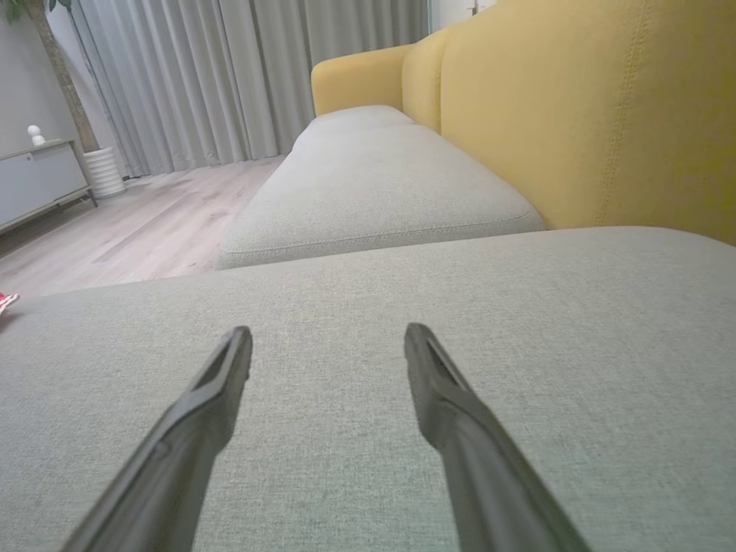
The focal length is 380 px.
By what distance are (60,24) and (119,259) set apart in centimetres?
267.7

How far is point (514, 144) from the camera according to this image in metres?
0.786

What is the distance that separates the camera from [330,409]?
0.715 feet

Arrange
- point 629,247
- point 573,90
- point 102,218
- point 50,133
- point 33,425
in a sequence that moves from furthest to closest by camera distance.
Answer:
point 50,133
point 102,218
point 573,90
point 629,247
point 33,425

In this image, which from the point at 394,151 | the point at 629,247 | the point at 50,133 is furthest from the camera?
the point at 50,133

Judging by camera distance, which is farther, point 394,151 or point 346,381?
point 394,151

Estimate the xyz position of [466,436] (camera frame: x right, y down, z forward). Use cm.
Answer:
(1.8, 3.0, 7.1)

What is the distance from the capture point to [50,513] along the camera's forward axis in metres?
0.169

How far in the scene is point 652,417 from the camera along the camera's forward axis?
205 millimetres

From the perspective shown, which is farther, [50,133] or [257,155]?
[257,155]

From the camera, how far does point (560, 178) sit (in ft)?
2.033

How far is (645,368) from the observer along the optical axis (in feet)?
0.772

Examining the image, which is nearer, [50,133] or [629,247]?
[629,247]

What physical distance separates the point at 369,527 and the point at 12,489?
0.681 feet

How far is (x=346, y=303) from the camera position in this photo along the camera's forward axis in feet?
1.061

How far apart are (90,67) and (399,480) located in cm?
429.4

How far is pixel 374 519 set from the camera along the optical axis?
16.4 cm

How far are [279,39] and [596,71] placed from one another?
3.335 meters

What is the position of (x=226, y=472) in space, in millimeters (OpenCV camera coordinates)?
(-75, 104, 185)

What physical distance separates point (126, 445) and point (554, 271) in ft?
1.171

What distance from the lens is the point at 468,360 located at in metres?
0.248

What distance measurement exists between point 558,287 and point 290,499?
0.261 metres

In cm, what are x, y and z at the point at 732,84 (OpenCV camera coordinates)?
(41.7, -21.9, 47.5)
